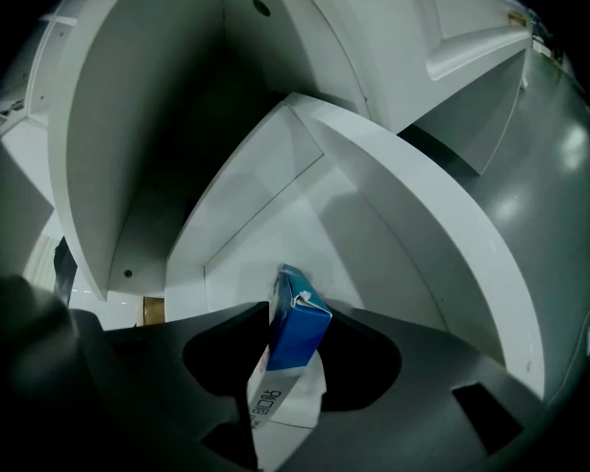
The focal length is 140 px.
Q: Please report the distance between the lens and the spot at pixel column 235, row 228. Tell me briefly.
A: 22 centimetres.
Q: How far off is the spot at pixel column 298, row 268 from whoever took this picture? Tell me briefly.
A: It's 15 centimetres away.
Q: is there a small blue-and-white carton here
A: yes
